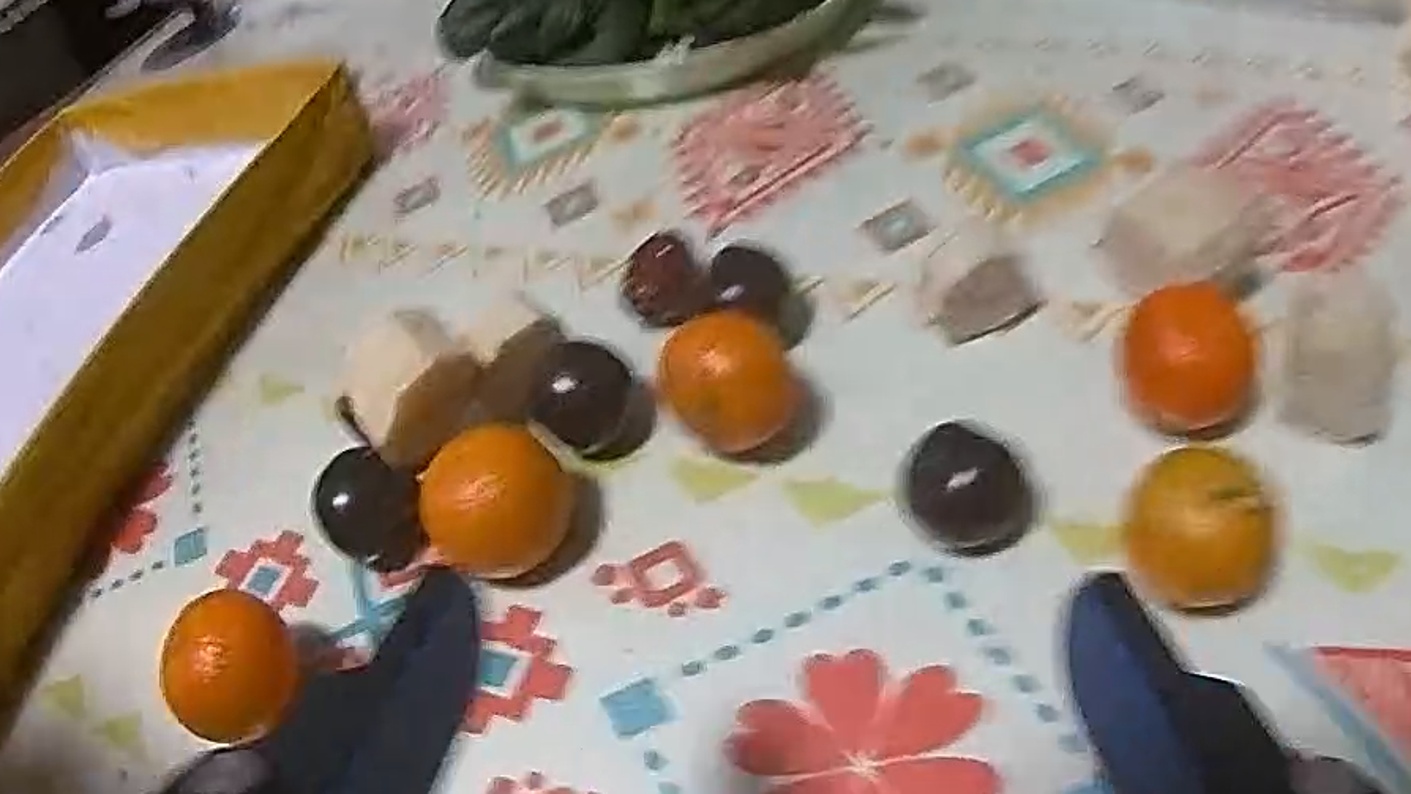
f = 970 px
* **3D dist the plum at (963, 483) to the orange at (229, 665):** 16.5 centimeters
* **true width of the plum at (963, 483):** 3.1 centimeters
